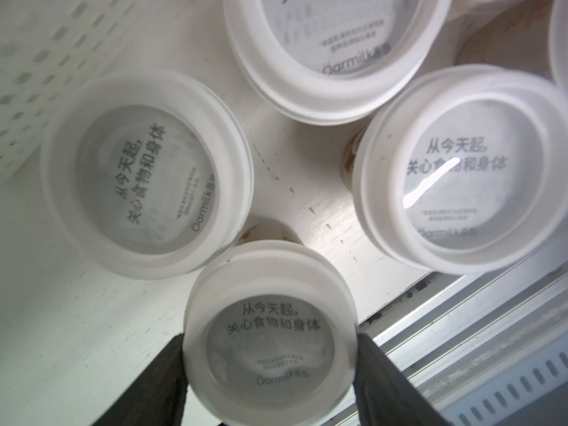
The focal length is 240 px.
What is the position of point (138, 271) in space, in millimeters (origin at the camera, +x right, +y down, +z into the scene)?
(-52, 20, 83)

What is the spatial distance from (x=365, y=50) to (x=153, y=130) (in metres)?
0.08

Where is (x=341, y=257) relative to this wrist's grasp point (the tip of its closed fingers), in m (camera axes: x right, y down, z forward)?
(0.045, -0.020, 0.074)

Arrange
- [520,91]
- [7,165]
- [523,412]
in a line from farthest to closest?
[523,412] → [7,165] → [520,91]

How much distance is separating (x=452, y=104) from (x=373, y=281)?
12.6cm

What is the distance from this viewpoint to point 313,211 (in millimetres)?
160

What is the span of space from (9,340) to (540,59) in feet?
1.14

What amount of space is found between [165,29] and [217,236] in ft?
0.39

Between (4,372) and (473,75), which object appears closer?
(473,75)

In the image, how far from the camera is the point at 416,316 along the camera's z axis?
0.19 meters

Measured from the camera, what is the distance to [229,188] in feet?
0.26

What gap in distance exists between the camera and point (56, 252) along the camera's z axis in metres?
0.16

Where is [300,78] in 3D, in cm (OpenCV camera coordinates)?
(0.5, -3.9, 7.3)

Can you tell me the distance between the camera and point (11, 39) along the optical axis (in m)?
0.07

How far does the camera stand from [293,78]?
0.07 meters

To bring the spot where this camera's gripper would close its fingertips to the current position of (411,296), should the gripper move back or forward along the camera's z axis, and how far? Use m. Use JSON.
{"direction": "forward", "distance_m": 0.088}

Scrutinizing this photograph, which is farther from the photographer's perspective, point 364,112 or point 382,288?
point 382,288

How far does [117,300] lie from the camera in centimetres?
16.9

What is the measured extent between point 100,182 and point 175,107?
0.130 ft

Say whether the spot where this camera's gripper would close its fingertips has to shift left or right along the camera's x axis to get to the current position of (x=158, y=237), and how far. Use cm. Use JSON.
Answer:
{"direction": "left", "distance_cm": 4.5}

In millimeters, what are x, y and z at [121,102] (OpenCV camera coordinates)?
(-52, -33, 74)

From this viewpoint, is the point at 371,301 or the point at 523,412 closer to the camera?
the point at 371,301

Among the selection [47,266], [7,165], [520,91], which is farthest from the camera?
[47,266]

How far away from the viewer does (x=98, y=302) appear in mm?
169

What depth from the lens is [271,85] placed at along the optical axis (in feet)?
0.26

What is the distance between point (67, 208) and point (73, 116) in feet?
0.10

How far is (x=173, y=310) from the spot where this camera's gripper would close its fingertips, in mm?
110
